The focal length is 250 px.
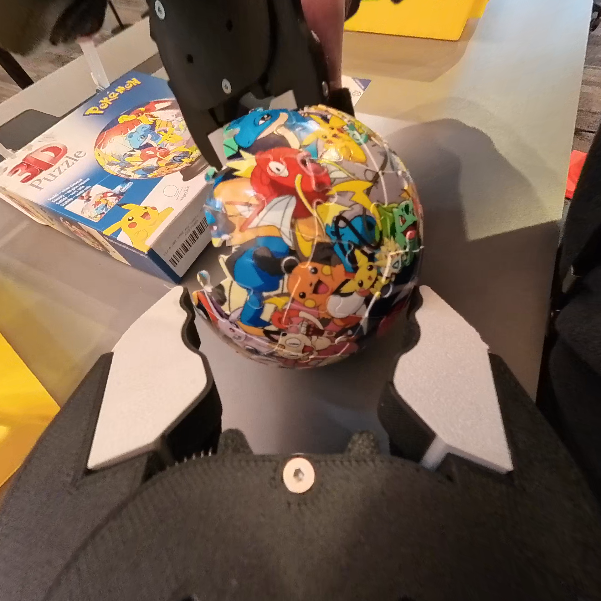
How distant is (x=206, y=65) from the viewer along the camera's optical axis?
0.13m

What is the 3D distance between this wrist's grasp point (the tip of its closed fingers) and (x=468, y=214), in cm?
19.3

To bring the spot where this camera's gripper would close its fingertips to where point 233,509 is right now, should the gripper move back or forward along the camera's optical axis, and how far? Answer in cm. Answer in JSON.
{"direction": "back", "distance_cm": 9.8}

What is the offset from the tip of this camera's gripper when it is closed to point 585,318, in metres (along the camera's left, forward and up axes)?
(-0.164, 0.003, -0.021)

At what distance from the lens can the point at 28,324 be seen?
215mm

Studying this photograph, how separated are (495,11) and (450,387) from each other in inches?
26.09

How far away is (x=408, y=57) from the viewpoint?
368 millimetres

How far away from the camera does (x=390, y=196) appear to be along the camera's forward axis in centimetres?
9.4

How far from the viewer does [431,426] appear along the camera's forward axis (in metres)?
0.06

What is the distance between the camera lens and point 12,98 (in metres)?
0.40

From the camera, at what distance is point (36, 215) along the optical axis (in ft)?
0.80

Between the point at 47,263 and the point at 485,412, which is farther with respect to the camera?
the point at 47,263

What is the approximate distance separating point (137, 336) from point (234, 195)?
60 millimetres

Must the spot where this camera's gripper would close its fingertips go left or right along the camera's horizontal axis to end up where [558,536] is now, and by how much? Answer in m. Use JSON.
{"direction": "right", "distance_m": 0.045}

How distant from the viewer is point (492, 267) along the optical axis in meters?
0.21

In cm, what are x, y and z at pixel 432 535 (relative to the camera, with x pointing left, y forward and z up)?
(-2.2, 4.2, -3.9)

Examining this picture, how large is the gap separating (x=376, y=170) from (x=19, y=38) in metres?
0.11

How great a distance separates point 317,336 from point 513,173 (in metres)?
0.29

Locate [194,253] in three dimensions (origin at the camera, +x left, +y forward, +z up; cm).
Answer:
(9.5, 22.6, 4.2)

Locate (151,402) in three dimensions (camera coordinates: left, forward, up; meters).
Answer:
(0.039, 0.067, -0.027)

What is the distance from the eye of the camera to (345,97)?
0.475ft

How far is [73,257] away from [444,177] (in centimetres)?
37.8

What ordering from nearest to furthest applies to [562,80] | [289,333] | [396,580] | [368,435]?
[396,580] < [368,435] < [289,333] < [562,80]

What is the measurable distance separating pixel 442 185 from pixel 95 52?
0.41m

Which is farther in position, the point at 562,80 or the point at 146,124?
the point at 562,80

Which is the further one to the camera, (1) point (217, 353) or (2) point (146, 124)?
(2) point (146, 124)

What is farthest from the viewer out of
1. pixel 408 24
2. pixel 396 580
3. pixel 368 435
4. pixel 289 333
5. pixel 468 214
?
pixel 408 24
